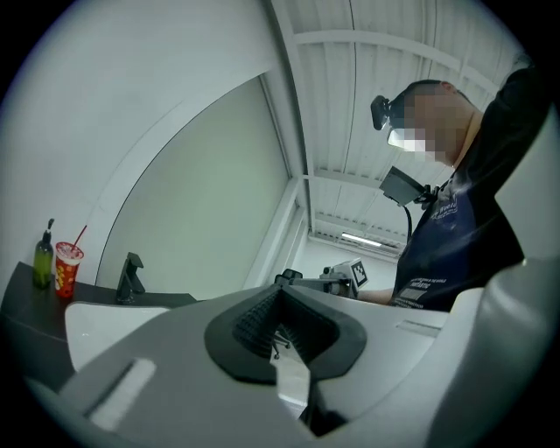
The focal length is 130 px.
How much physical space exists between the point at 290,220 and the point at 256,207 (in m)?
1.451

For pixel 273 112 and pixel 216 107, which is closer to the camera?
pixel 216 107

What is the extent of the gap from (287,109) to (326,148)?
836 millimetres

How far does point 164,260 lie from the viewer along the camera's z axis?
63.2 centimetres

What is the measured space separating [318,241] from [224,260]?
3.756m

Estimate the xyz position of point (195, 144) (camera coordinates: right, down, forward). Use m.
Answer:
(-0.493, -0.458, 0.644)

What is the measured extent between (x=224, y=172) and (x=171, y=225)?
517 mm

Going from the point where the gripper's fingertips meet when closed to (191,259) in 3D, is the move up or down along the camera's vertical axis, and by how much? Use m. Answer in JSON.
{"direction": "down", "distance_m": 0.211}

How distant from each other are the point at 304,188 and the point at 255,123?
158.2 centimetres

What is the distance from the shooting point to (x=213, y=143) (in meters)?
0.748

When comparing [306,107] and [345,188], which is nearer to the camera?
[306,107]

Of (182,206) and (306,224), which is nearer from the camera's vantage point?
(182,206)

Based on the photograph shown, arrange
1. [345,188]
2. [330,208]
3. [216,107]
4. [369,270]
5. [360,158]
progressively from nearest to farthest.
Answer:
1. [216,107]
2. [360,158]
3. [345,188]
4. [330,208]
5. [369,270]

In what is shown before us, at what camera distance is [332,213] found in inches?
128.13

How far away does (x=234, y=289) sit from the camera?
4.544 ft

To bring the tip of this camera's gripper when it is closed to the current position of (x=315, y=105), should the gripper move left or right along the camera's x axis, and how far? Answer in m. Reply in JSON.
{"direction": "right", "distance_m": 0.410}

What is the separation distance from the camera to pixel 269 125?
1234 millimetres

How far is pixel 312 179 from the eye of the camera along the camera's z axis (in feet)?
7.080

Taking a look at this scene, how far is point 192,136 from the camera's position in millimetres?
612

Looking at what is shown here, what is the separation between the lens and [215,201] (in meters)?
0.913

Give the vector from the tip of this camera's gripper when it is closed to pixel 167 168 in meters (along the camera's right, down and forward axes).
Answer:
(-0.591, -0.335, 0.436)

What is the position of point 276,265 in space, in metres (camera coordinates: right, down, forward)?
(-0.056, 0.865, 2.542)

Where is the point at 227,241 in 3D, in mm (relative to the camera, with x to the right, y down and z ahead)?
(-460, 170, 1124)

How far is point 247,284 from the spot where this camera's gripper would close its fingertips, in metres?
1.673

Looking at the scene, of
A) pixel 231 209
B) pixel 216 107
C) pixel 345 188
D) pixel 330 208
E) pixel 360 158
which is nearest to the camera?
pixel 216 107

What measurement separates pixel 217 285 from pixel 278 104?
189.7cm

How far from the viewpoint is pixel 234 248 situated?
49.49 inches
